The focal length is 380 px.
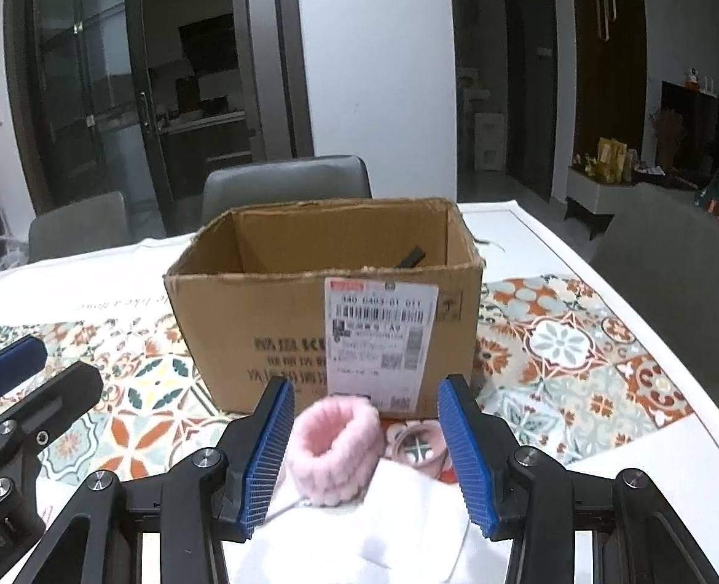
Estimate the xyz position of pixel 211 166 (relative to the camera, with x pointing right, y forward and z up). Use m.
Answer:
(-1.394, 3.239, 1.178)

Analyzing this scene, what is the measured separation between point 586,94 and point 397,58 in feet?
5.134

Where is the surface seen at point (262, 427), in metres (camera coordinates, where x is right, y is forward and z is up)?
(-0.025, 0.092, -0.035)

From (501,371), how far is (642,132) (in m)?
2.835

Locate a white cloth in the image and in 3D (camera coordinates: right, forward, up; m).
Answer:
(407, 531), at (0.034, 0.230, -0.171)

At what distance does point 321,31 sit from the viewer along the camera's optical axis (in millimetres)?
1176

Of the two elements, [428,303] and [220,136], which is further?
[220,136]

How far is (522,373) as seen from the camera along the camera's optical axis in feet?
1.140

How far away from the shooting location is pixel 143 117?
4.469 feet

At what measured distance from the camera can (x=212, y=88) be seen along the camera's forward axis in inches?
123.71

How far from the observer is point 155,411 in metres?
0.340

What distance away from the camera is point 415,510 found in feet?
0.796

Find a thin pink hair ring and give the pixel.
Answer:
(418,444)

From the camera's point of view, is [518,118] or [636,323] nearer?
[636,323]

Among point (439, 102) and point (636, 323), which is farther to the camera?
point (439, 102)

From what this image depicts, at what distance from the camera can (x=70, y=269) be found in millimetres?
673

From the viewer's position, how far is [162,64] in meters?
2.827

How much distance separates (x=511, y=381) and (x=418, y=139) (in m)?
1.295

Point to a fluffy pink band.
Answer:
[338,449]

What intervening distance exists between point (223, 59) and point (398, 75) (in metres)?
2.535
